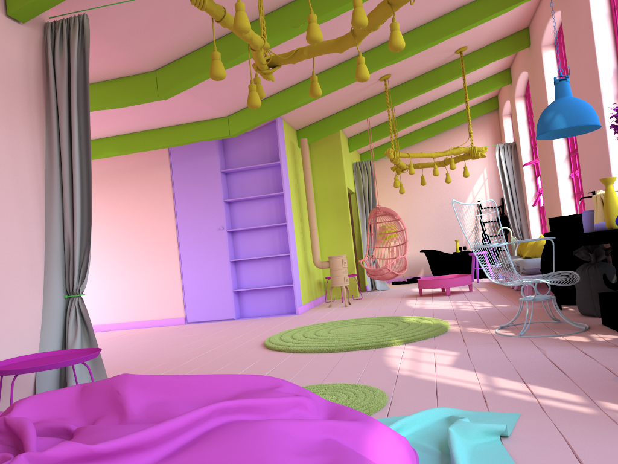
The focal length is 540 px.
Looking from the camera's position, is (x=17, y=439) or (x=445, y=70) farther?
(x=445, y=70)

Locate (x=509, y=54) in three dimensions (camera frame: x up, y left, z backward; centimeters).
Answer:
(297, -323, -864)

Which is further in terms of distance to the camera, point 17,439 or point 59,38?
point 59,38

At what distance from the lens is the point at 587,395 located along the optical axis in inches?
108

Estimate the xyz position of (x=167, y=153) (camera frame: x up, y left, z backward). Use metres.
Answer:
(1.35, 2.27, -8.58)

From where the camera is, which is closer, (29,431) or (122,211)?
(29,431)

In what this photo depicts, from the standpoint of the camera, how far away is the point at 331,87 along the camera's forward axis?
7193mm

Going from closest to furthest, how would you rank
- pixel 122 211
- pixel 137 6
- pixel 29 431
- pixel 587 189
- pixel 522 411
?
pixel 29 431, pixel 522 411, pixel 137 6, pixel 587 189, pixel 122 211

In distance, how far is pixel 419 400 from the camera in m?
2.95

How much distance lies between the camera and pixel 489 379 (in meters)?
3.22

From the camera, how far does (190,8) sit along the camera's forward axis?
4715 millimetres

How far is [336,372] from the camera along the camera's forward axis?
3.86m

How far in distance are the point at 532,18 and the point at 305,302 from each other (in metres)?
5.64

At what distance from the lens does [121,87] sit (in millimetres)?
5615

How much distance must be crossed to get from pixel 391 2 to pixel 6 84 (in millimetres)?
2534

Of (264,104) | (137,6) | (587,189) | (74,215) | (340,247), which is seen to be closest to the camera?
(74,215)

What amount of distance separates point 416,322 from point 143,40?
381cm

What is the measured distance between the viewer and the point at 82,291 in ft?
12.3

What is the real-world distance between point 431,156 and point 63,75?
19.2ft

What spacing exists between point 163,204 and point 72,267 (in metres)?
4.94

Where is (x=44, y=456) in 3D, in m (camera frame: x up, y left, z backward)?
(-0.47, 0.58, -1.16)

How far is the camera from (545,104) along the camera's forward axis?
8.02 m

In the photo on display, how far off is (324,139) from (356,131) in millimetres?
1009
